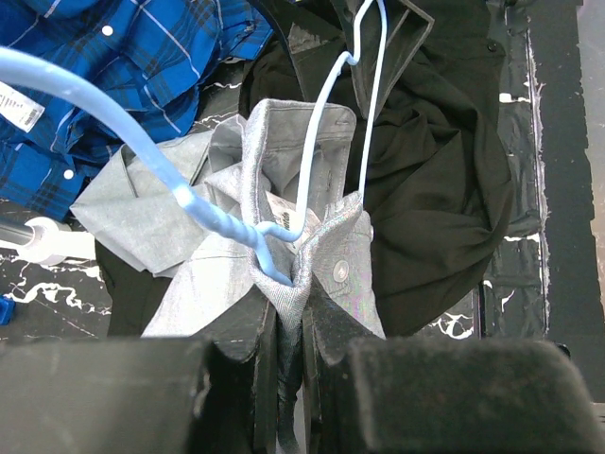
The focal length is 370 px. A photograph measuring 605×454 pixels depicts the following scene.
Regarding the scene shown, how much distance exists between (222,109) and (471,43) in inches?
12.30

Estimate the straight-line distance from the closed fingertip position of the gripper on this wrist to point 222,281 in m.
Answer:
0.13

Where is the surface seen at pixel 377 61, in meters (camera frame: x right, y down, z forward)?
(0.060, -0.122, 0.269)

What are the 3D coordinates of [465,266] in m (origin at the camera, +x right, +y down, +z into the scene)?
(0.165, 0.036, 0.358)

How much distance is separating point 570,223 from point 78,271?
22.64 inches

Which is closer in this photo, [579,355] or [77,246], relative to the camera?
[579,355]

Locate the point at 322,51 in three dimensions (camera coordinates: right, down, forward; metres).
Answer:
(0.025, -0.164, 0.340)

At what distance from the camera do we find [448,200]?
373 mm

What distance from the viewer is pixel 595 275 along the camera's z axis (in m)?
0.39

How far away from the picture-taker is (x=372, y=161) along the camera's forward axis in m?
0.38

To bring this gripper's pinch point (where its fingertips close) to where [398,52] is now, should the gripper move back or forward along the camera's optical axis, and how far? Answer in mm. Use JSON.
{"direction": "forward", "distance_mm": 124}

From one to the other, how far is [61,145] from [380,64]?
0.38 meters

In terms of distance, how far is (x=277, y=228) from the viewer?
0.11m

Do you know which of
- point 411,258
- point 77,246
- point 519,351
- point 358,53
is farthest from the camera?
point 77,246

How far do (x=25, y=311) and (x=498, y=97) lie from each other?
0.63 meters

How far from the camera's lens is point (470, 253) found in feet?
1.16

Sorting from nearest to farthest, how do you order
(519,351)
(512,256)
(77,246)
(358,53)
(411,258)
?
(519,351) < (358,53) < (411,258) < (512,256) < (77,246)

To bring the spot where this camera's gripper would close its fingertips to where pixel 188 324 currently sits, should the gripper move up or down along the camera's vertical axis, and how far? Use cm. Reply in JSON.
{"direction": "down", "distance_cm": 5.4}

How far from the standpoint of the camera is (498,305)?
1.306ft

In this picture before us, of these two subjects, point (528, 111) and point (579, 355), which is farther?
point (528, 111)

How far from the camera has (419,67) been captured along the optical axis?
41.5 centimetres

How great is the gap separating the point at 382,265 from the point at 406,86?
0.21 metres

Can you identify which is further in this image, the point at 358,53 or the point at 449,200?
the point at 449,200

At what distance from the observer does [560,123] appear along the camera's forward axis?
417mm

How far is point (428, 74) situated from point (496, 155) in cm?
12.0

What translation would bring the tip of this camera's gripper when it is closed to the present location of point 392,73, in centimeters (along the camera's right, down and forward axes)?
(7.5, -13.6, 12.8)

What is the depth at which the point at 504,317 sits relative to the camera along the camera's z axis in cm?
39.5
